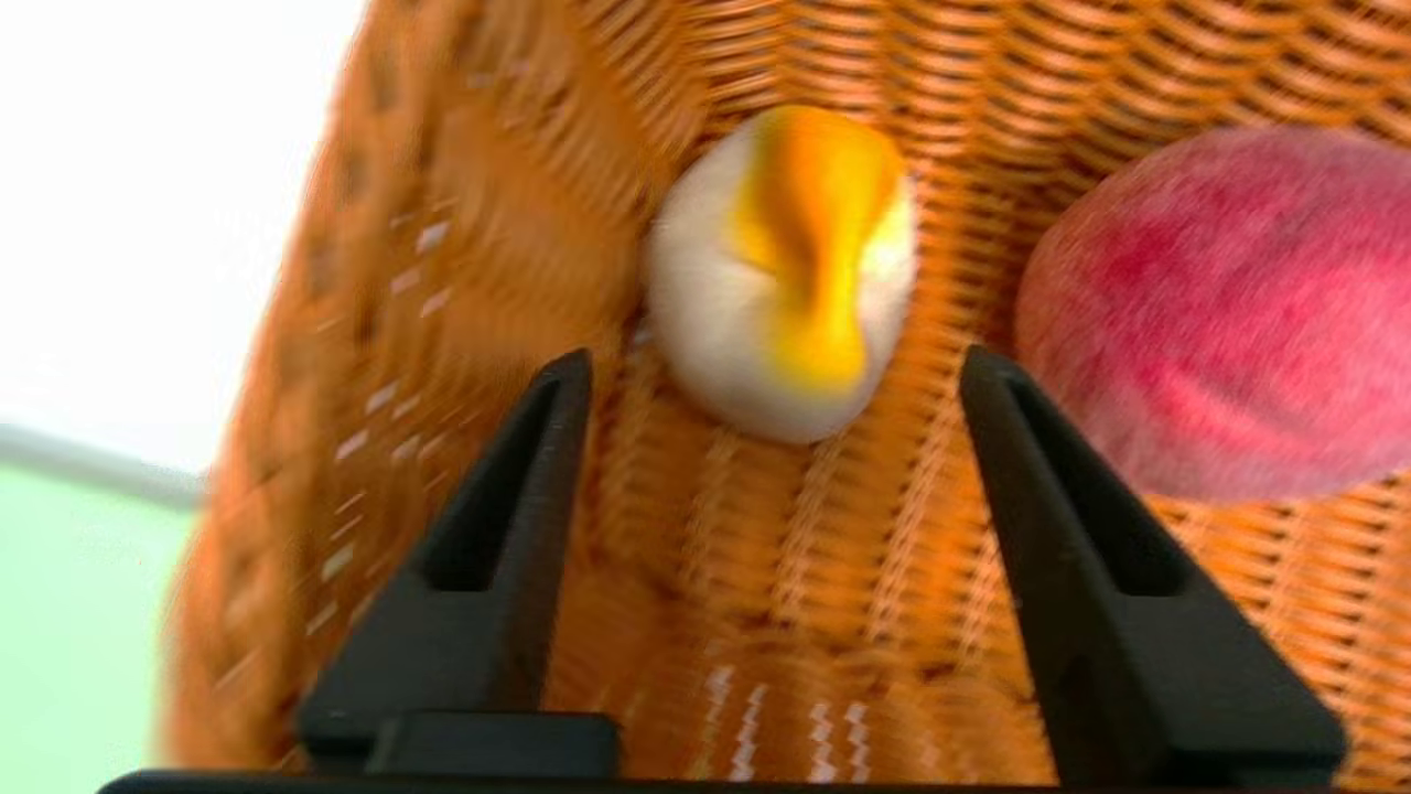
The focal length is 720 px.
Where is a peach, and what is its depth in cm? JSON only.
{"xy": [1213, 332], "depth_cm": 11.8}
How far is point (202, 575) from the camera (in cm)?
8.9
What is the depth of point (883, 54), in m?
0.16
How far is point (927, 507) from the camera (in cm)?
17.5
